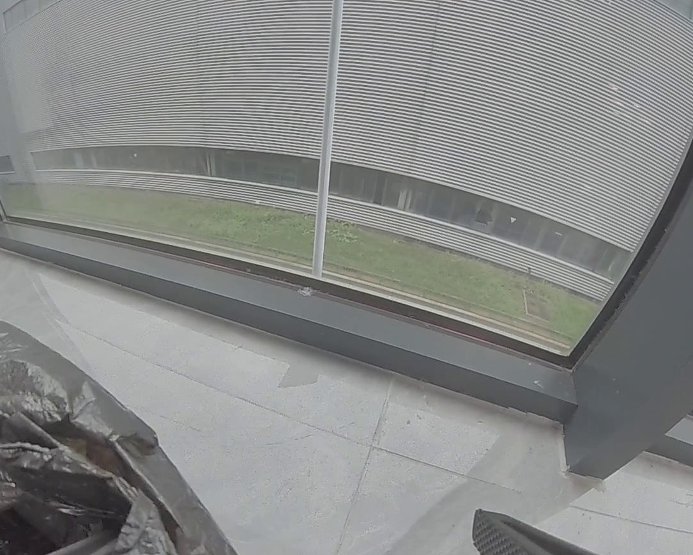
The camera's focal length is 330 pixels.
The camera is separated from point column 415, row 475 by 32.4 centimeters.
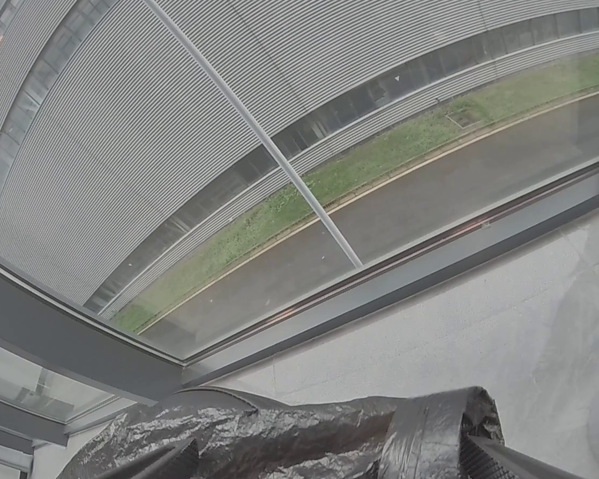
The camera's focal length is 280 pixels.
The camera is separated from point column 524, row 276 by 46.9 centimeters.
